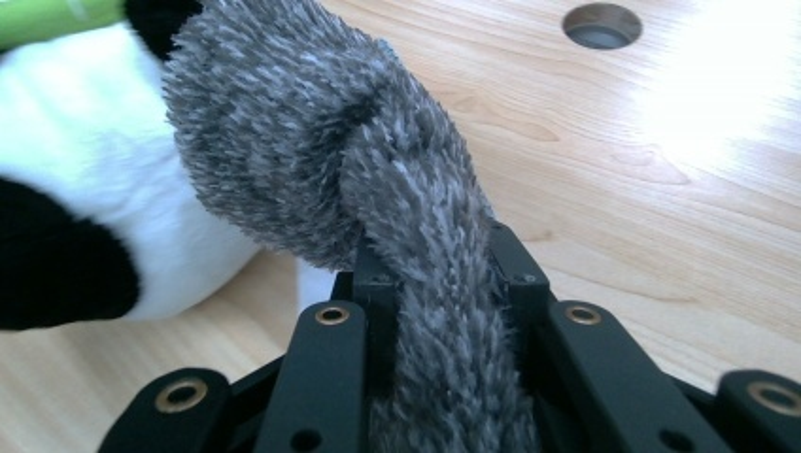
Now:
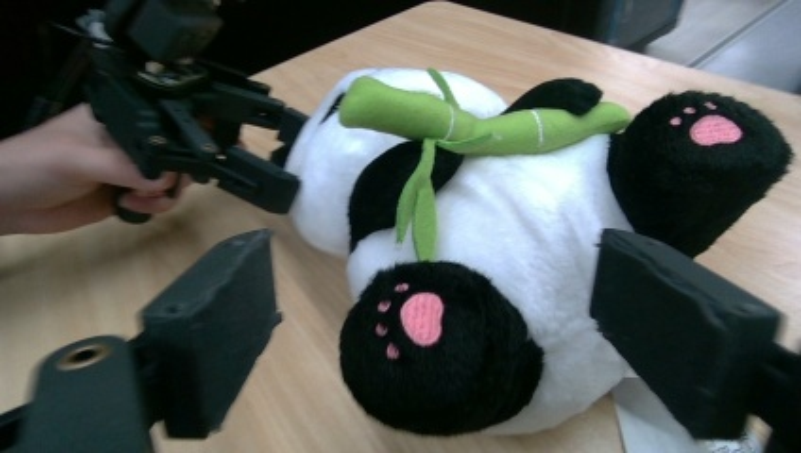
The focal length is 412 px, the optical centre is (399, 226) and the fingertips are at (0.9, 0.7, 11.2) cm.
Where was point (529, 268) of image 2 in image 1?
[58, 151]
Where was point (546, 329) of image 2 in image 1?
[101, 205]
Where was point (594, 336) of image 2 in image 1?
[172, 199]
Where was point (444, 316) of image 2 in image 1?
out of view
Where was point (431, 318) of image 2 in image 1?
out of view
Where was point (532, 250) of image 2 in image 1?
[56, 131]
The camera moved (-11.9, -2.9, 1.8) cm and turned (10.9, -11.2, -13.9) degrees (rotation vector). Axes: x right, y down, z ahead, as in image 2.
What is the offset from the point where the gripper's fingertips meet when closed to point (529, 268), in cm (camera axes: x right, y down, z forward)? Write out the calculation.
Same point in image 1: (58, 151)
Lens distortion: small
With the camera's turn undone = (58, 151) rotated by (-10.9, 11.2, 13.9) degrees = (197, 175)
Disparity in x = 197 - 529 = -332 px
Pixels from centre = 197 - 399 = -202 px
Depth = (focal length * move right - pixels from centre * move ahead) / disparity = (412 * (-11.9) - (-202) * 1.8) / (-332) = (-4902.8 - (-363.6)) / (-332) = -4539.2 / (-332) = 13.7 cm
Right of the camera = (x - centre x) * depth / focal length = (529 - 399) * 13.7 / 412 = 4.3 cm
Down from the camera = (y - centre y) * depth / focal length = (268 - 226) * 13.7 / 412 = 1.4 cm
From the fingertips = (right, down, depth) - fingertips = (4.3, 1.4, 13.7) - (0.9, 0.7, 11.2) = (3.4, 0.7, 2.5) cm
Is that point where the fingertips would close? no
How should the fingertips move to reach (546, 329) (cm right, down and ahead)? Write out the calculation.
Same point in image 1: (101, 205)
Lens distortion: small
With the camera's turn undone = (101, 205) rotated by (-10.9, 11.2, 13.9) degrees = (213, 227)
Disparity in x = 213 - 546 = -333 px
Pixels from centre = 213 - 399 = -186 px
Depth = (focal length * move right - pixels from centre * move ahead) / disparity = (412 * (-11.9) - (-186) * 1.8) / (-333) = (-4902.8 - (-334.8)) / (-333) = -4568 / (-333) = 13.7 cm
Right of the camera = (x - centre x) * depth / focal length = (546 - 399) * 13.7 / 412 = 4.9 cm
Down from the camera = (y - centre y) * depth / focal length = (329 - 226) * 13.7 / 412 = 3.4 cm
From the fingertips = (right, down, depth) - fingertips = (4.9, 3.4, 13.7) - (0.9, 0.7, 11.2) = (4.0, 2.7, 2.5) cm
Is that point where the fingertips would close? no
